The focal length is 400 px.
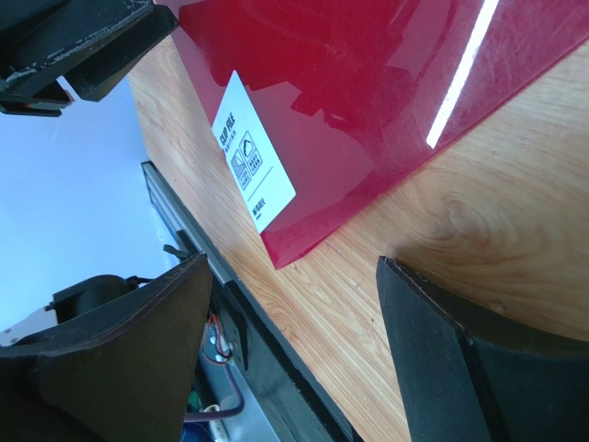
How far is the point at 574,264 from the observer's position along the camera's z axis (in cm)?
8.9

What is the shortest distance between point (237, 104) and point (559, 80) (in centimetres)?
18.1

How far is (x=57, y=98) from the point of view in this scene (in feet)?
0.757

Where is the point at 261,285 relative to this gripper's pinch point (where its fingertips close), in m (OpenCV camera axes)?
(-0.026, 0.033, 0.155)

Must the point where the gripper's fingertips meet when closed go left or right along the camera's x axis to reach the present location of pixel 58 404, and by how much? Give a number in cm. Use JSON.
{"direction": "left", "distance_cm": 3.5}

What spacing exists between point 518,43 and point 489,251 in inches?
2.09

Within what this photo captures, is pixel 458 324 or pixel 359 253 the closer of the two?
pixel 458 324

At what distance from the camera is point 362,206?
0.508ft

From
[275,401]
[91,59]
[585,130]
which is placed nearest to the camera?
[585,130]

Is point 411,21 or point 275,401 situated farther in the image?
point 275,401

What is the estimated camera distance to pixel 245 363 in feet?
1.284

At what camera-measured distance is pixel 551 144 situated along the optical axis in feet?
0.280

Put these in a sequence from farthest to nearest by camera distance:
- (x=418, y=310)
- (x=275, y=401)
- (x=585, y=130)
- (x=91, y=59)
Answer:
(x=275, y=401) > (x=91, y=59) > (x=418, y=310) > (x=585, y=130)

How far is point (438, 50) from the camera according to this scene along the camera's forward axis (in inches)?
4.06

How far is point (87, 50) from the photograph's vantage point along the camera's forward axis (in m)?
0.197

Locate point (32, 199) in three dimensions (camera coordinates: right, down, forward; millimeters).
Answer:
(-401, -32, 605)

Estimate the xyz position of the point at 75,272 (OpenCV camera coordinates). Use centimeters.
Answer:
(-38.6, 9.2, 69.7)

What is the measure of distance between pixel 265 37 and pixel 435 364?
6.09 inches

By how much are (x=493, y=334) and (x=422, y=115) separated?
0.066m

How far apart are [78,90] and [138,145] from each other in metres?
0.422

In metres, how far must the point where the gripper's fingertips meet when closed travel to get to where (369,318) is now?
0.050

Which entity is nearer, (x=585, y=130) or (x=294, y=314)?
(x=585, y=130)

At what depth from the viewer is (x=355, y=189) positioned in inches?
6.14

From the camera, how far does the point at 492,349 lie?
0.064 metres

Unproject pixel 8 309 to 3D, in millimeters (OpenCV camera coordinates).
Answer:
(-483, 149, 668)

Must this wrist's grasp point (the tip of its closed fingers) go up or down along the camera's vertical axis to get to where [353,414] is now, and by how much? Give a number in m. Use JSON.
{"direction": "down", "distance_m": 0.094}

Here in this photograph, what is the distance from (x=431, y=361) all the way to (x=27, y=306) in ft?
2.552
